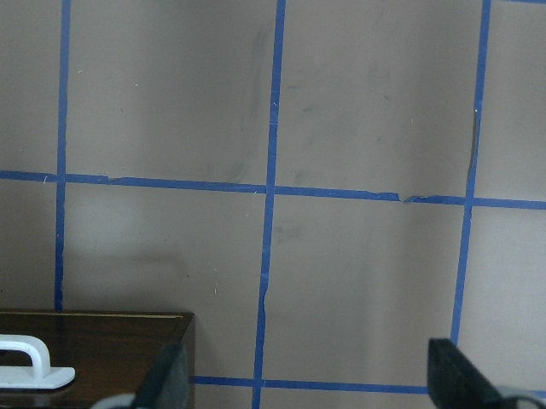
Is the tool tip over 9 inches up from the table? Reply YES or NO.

YES

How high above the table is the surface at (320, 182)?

0.0 inches

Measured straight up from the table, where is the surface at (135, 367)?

5.0 inches

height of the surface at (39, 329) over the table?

2.3 inches

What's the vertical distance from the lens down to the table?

18.2 inches

